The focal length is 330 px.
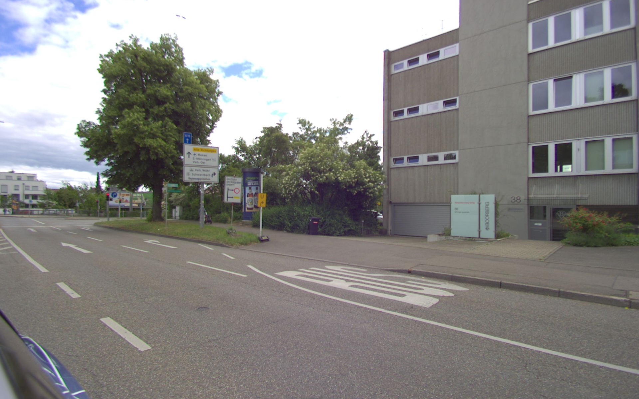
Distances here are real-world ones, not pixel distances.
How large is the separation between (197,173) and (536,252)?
1676 centimetres

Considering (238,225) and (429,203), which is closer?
(429,203)

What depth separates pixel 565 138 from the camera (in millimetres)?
16578

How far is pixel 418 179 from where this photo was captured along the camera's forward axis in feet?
71.7

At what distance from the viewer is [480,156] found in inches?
751

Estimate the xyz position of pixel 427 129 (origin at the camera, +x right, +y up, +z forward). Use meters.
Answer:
(7.29, 4.32, 21.49)

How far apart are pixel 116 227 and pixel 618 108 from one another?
32.5 m

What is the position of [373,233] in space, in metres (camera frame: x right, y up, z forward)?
(4.13, -2.35, 23.10)

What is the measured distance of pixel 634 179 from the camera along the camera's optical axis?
1489cm

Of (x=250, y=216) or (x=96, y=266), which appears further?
(x=250, y=216)

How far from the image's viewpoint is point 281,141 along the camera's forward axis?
66.9ft

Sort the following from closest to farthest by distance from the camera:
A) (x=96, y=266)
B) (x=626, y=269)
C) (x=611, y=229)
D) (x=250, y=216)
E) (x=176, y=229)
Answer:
(x=626, y=269), (x=96, y=266), (x=611, y=229), (x=176, y=229), (x=250, y=216)

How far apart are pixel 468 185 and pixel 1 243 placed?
23.3 meters

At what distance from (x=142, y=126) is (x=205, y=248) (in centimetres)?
1215

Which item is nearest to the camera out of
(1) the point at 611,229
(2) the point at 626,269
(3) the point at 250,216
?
(2) the point at 626,269

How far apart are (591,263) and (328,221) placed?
11.9 m

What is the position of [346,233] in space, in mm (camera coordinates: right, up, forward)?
(1876, -2043, 19697)

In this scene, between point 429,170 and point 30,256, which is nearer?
point 30,256

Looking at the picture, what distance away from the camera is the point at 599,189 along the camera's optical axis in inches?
618

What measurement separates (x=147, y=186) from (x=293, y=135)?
12897 mm

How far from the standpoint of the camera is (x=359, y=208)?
21443 mm

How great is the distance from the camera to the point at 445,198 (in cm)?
2064

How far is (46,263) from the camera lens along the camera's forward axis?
29.6ft
